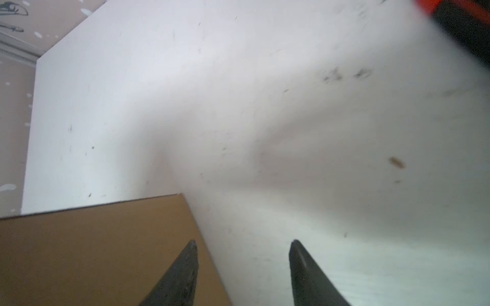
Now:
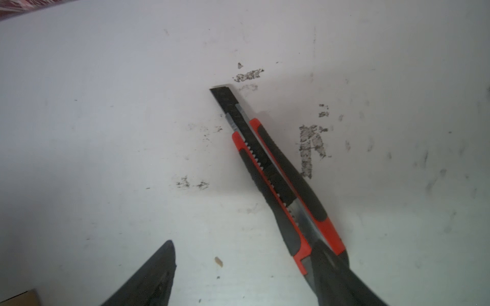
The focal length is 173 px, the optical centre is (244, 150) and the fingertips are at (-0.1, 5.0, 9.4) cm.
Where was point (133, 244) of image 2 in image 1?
[273, 150]
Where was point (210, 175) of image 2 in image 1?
[373, 60]
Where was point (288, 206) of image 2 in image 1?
out of view
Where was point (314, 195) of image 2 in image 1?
out of view
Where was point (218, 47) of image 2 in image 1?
out of view
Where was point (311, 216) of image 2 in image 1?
out of view
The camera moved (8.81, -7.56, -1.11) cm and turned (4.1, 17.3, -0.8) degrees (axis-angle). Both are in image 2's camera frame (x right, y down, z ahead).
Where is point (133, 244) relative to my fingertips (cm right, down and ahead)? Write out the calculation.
Same point in image 1: (273, 150)
Lens distortion: small
Corrected for the turn = (273, 150) rotated by (-4.1, -17.3, 0.8) degrees = (220, 163)
Disparity in x = 220 − 133 = 87 px
Pixels from centre = 220 − 244 = -24 px
Depth = (focal length × move right − pixels from centre × move ahead) ÷ disparity = (173 × 8.81 − (-24) × (-1.11)) ÷ 87 = (1524.13 − 26.64) ÷ 87 = 1497.49 ÷ 87 = 17.2 cm
Right of the camera ≈ -11.1 cm
Down from the camera ≈ 8.9 cm
From the fingertips = (right, down, depth) − fingertips = (-11.1, 8.9, 17.2) − (-0.1, 5.0, 9.4) = (-11.0, 3.9, 7.8) cm
Would closing now pinch that exact spot? no
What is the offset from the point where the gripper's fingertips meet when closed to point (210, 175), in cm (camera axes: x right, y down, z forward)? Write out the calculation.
Same point in image 1: (373, 60)
Lens distortion: small
Corrected for the turn = (373, 60) rotated by (-4.1, -17.3, 0.8) degrees = (303, 88)
Disparity in x = 303 − 210 = 93 px
Pixels from centre = 303 − 244 = 59 px
Depth = (focal length × move right − pixels from centre × move ahead) ÷ disparity = (173 × 8.81 − 59 × (-1.11)) ÷ 93 = (1524.13 − (-65.49)) ÷ 93 = 1589.62 ÷ 93 = 17.1 cm
Right of the camera = (x − centre x) × depth ÷ focal length = (210 − 244) × 17.1 ÷ 173 = -3.4 cm
Down from the camera = (y − centre y) × depth ÷ focal length = (175 − 150) × 17.1 ÷ 173 = 2.5 cm
From the fingertips = (right, down, depth) − fingertips = (-3.4, 2.5, 17.1) − (-0.1, 5.0, 9.4) = (-3.3, -2.5, 7.7) cm
Would closing now pinch that exact spot? no
